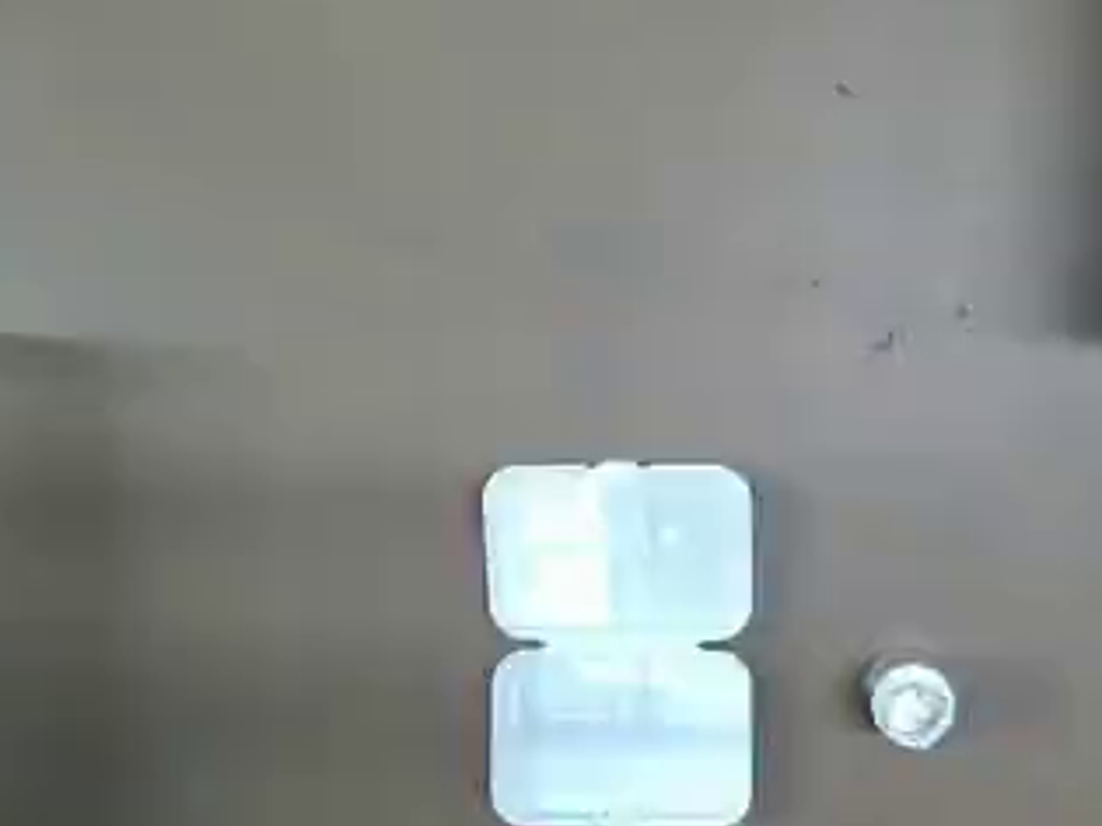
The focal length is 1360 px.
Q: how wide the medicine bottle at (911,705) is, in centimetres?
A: 3.8 centimetres.
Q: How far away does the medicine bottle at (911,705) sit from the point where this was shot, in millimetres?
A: 539 millimetres.
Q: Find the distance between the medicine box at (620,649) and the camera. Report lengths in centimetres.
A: 57.3 centimetres.
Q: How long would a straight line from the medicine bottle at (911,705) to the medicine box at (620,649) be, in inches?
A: 4.9 inches.
